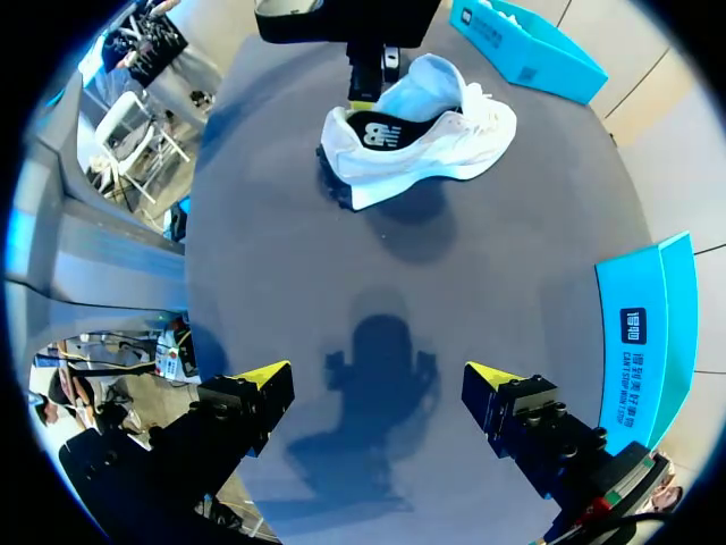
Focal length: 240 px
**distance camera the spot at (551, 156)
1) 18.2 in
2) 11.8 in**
2

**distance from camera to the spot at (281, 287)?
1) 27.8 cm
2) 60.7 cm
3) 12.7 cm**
1

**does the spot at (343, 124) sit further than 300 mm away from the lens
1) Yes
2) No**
2

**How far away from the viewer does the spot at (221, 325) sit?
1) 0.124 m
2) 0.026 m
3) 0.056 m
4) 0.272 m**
4

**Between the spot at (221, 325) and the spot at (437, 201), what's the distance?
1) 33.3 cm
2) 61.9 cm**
1

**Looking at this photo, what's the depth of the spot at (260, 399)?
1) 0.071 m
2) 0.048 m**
1

